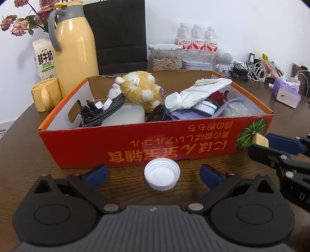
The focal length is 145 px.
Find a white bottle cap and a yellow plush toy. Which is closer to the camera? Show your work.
White bottle cap: pixel (161, 176), depth ≈ 15.7 cm
Yellow plush toy: pixel (140, 90), depth ≈ 21.4 cm
Comparison: 15.7 < 21.4
Closer to the camera: white bottle cap
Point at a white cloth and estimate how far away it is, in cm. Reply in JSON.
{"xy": [203, 90], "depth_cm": 21.2}
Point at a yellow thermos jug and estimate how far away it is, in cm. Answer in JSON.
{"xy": [76, 46], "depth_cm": 30.9}
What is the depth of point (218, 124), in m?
0.15
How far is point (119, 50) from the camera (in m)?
0.45
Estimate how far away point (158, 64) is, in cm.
48.1
